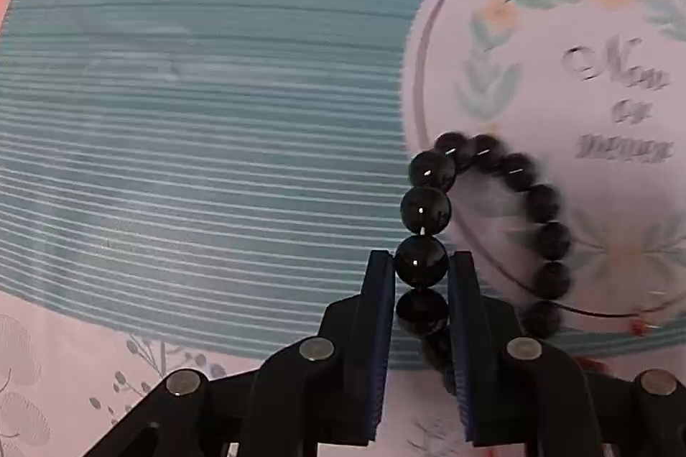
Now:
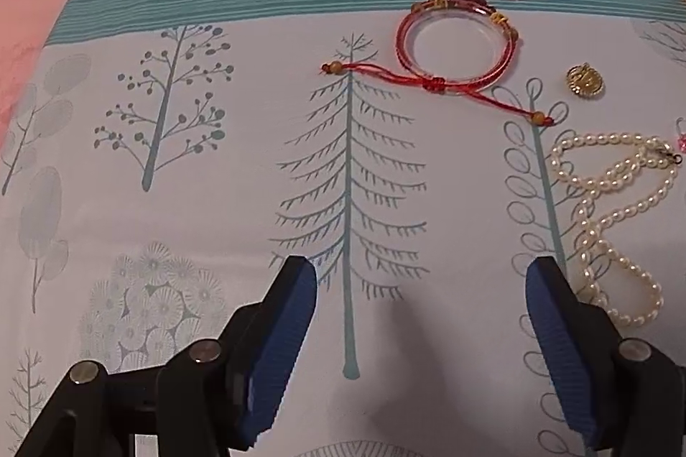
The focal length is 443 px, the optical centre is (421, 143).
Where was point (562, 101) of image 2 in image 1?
out of view
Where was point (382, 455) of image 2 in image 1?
out of view
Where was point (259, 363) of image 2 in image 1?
on the gripper
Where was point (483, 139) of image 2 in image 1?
out of view
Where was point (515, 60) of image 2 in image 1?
hidden
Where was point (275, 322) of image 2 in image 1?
on the gripper
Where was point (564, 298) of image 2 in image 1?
on the gripper
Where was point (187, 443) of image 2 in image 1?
on the gripper
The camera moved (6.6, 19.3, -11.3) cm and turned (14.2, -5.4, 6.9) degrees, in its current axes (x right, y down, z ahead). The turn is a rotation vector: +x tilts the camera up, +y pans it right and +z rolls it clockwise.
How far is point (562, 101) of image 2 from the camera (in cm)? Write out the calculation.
Same point in image 1: out of view, so can't triangulate
Depth by eye ≈ 20.9 cm
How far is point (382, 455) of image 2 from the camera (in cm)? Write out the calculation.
Same point in image 1: out of view, so can't triangulate
Depth by eye ≈ 13.2 cm
